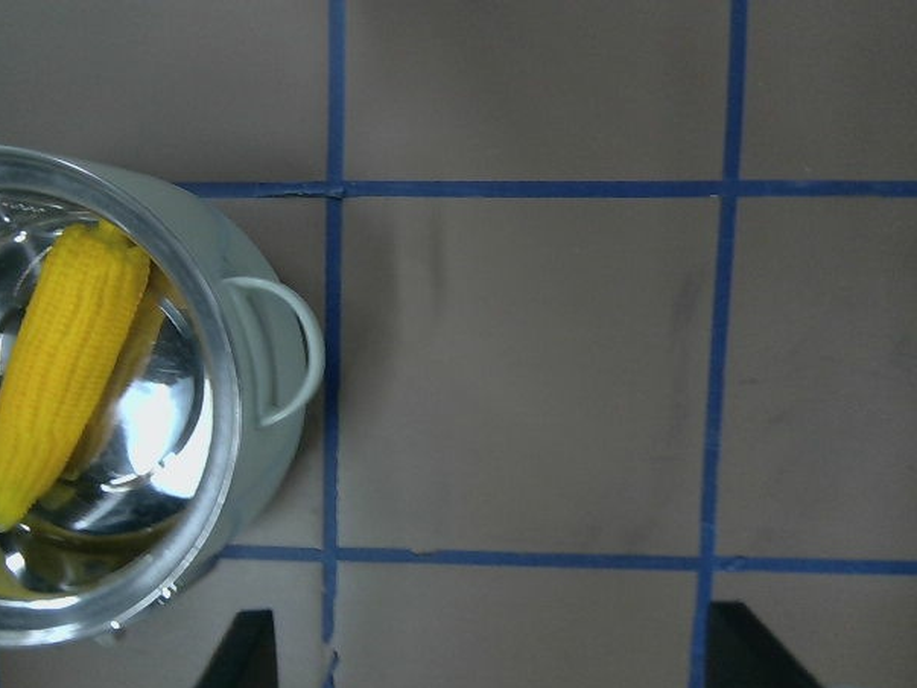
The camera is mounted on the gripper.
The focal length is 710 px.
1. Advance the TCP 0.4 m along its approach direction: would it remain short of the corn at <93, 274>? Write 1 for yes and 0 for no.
0
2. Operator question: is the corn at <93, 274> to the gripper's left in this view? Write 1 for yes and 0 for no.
1
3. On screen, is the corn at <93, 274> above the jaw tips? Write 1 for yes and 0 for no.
1
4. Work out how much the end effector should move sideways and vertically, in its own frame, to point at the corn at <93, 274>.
left: 0.191 m; up: 0.084 m
